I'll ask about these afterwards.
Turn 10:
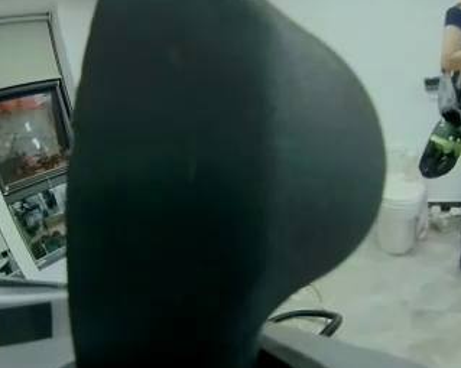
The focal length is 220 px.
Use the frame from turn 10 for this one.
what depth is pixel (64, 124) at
Approx. 151.1 cm
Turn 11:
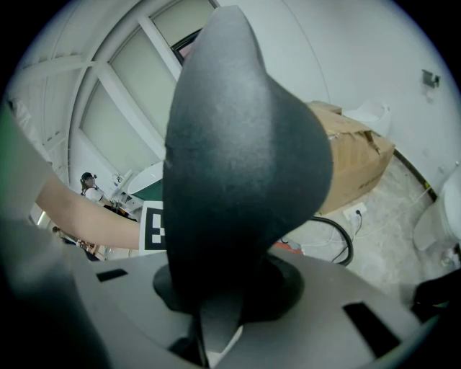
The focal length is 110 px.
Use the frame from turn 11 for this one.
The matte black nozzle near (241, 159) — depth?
Approx. 4.9 cm
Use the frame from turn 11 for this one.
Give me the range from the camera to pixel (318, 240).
Approx. 60.7 cm
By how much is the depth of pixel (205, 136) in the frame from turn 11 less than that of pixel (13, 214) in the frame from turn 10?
105.8 cm
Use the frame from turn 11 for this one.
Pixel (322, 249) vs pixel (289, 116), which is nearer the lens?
Pixel (289, 116)
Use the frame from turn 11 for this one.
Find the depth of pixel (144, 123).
Approx. 123.8 cm
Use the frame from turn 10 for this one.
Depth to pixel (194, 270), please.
Approx. 4.8 cm
